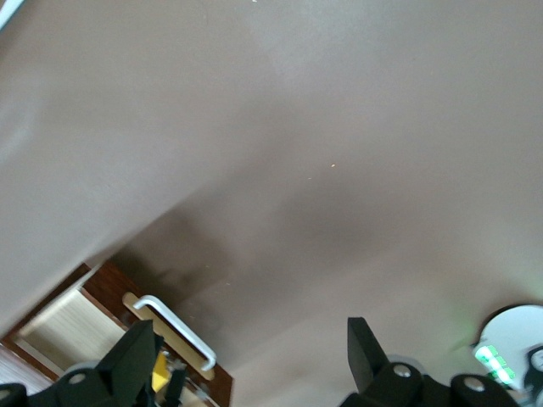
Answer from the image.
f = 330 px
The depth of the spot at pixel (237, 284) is 66.2 cm.
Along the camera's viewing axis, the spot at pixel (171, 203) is 60.1 cm out.
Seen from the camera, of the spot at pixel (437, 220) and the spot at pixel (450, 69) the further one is the spot at pixel (437, 220).
